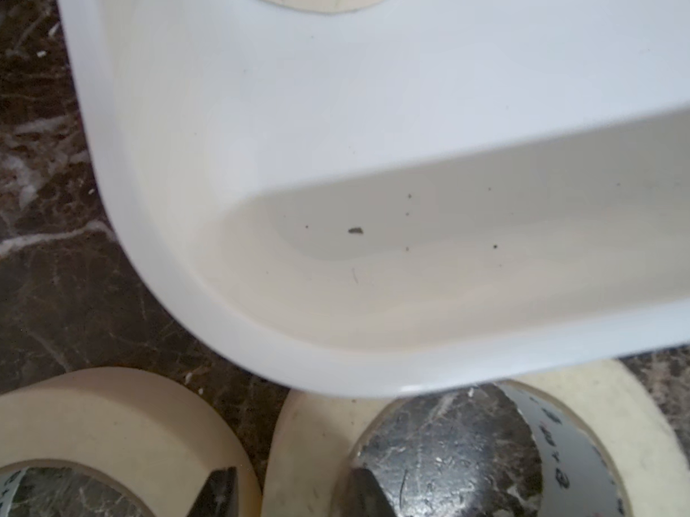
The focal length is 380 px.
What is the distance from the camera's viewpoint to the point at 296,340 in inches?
2.63

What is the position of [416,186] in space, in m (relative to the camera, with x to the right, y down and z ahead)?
(0.025, -0.024, 0.145)

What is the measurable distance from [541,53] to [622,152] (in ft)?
0.146

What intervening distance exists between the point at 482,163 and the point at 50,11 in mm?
174

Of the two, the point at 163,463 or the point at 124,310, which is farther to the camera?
the point at 124,310

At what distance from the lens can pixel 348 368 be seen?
6.7cm

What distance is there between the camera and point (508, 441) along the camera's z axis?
0.144m

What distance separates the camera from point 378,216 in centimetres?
14.2

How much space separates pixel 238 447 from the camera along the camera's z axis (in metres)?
0.123

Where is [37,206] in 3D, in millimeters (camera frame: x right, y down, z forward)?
(-116, -18, 129)

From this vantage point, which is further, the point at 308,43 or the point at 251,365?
the point at 308,43

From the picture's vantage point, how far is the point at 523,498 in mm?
143

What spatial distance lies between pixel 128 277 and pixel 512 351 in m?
0.125

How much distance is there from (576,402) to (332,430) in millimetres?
66

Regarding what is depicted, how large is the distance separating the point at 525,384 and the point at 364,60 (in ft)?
0.379

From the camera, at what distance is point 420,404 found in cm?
14.1

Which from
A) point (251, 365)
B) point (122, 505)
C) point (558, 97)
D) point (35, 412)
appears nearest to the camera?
point (251, 365)

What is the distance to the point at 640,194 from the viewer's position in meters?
0.154

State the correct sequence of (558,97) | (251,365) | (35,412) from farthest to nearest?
1. (558,97)
2. (35,412)
3. (251,365)

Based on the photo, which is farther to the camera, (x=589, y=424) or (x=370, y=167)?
(x=370, y=167)

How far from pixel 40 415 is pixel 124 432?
0.078ft

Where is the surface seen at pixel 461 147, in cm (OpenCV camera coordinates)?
(4.1, -3.8, 14.8)

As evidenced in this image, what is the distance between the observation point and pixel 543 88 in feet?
0.505
